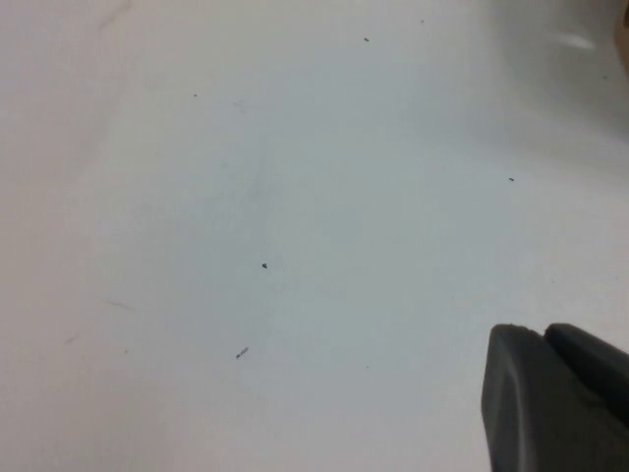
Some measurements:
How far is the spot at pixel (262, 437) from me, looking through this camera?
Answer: Roughly 22cm.
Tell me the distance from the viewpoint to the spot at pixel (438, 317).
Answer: Roughly 27cm.
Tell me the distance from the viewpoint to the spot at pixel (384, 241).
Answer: Roughly 31cm.
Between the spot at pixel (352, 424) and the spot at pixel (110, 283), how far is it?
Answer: Roughly 12cm.
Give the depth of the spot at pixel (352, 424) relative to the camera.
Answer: Roughly 23cm.
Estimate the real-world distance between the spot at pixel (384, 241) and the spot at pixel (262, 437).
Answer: Roughly 13cm.
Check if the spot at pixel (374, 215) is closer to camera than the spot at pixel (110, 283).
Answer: No.
